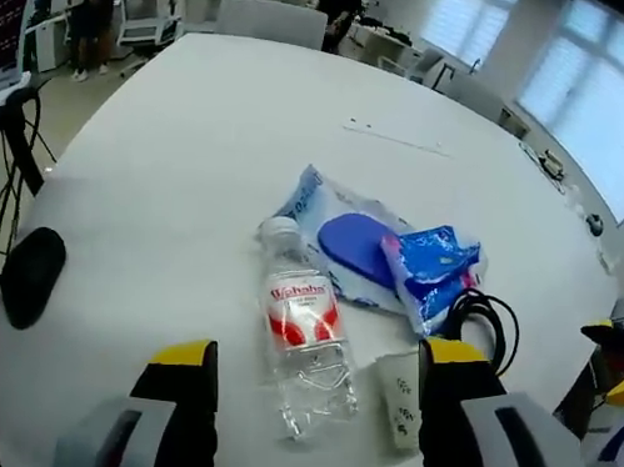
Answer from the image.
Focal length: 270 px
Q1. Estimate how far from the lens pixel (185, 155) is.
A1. 29.4 centimeters.

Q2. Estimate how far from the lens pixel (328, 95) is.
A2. 52.7 centimeters.

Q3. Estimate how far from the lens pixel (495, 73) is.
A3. 205.9 centimeters.

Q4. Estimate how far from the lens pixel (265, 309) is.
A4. 17.2 centimeters.

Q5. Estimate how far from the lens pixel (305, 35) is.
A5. 82.6 centimeters.

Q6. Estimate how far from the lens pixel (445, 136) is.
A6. 60.7 centimeters.

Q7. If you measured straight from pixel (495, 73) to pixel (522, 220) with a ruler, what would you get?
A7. 289.0 centimeters.

